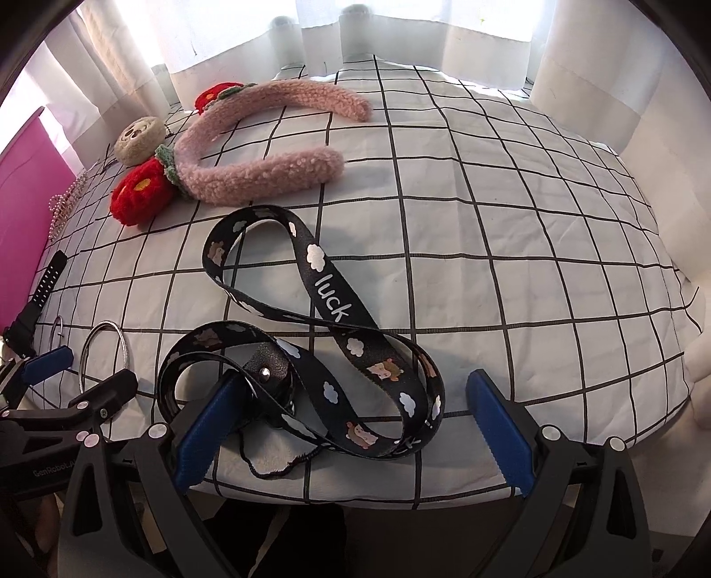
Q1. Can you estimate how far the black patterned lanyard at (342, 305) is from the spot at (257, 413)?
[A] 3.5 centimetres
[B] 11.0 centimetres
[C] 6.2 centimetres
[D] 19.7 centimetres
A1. [C]

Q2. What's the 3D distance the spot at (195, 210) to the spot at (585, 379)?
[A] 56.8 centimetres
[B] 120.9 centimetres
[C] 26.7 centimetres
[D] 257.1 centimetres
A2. [C]

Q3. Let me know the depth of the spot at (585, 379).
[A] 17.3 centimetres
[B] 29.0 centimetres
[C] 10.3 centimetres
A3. [C]

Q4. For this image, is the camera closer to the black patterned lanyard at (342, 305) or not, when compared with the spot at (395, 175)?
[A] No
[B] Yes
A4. [B]

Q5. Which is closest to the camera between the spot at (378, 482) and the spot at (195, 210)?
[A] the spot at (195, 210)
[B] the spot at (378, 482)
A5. [B]

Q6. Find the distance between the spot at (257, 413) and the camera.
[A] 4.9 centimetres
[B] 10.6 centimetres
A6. [B]

